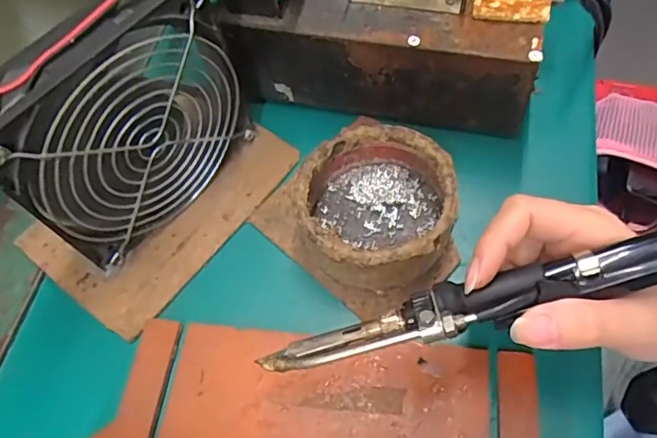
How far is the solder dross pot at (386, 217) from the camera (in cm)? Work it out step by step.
Opposite edges: (375, 123), (375, 291)
True size ~ 9.1 cm
Size in the image = 291 - 123 = 168 px
Focal length ~ 540 px
Depth = focal length * true size / size in the image = 540 * 9.1 / 168 = 29.2 cm
